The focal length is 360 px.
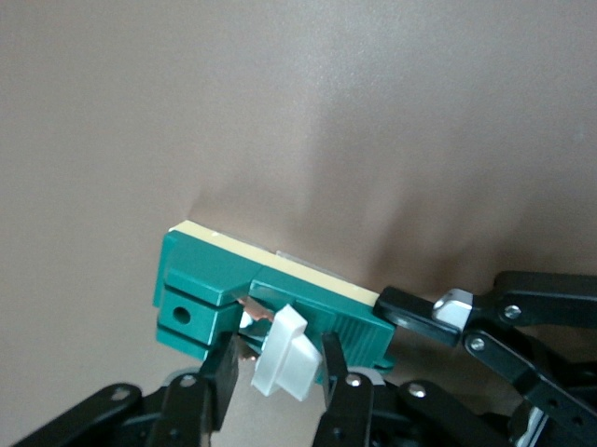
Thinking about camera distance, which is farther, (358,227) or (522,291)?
(358,227)

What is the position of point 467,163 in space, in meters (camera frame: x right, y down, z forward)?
(0.072, -0.026, 0.154)

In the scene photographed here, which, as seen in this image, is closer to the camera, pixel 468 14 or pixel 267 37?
pixel 468 14

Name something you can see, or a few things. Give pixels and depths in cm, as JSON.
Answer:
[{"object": "switch", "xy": [201, 279], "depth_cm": 15.0}, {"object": "tilted white handle", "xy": [283, 349], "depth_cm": 14.2}]

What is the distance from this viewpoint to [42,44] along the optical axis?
0.188 m

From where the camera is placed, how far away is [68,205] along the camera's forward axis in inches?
8.32

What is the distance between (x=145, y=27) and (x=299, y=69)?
0.261ft

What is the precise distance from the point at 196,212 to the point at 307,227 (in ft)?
0.199

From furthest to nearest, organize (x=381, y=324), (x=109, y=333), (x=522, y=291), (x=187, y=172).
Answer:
1. (x=109, y=333)
2. (x=187, y=172)
3. (x=381, y=324)
4. (x=522, y=291)

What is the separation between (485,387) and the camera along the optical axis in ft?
0.590

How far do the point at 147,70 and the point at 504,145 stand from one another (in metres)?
0.169

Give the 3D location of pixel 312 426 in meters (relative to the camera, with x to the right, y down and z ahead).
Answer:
(0.007, 0.119, 0.212)

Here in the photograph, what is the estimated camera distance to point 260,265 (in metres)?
0.173

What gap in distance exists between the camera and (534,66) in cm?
13.9

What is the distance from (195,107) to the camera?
0.580 ft

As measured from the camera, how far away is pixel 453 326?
0.150 m

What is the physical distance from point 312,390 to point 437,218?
0.120 m

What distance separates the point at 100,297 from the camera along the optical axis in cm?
22.4
